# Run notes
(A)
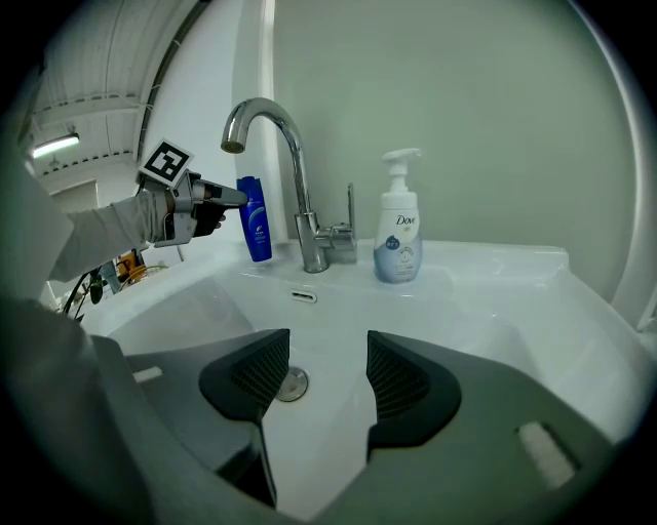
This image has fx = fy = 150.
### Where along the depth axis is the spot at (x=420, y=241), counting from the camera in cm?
Looks like 18.0 cm.

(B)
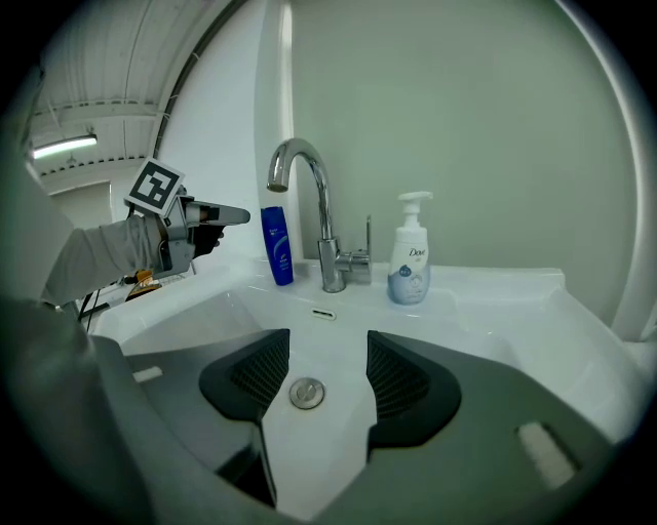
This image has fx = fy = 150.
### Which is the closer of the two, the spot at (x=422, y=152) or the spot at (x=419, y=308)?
The spot at (x=419, y=308).

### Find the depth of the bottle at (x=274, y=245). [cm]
Looks like 32.5 cm.

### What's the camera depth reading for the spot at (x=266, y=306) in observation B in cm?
Somewhere near 33.7 cm.

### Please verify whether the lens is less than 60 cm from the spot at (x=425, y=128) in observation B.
Yes.

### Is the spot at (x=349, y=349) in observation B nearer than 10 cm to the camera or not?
No.

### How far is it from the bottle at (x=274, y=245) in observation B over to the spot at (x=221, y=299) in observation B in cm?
It's about 22.0 cm.

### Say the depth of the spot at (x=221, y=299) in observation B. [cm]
About 35.3 cm.

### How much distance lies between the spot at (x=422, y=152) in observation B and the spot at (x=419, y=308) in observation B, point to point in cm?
It comes to 38.1 cm.

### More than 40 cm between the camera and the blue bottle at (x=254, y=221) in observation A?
No.

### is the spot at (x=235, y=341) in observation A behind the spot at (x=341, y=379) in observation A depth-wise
No.

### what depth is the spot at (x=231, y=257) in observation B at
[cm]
The camera is 56.4 cm from the spot at (x=231, y=257) in observation B.

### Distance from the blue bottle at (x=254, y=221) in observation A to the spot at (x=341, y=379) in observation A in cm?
~32.3 cm

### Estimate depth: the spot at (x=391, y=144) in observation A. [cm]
It's about 31.3 cm away.

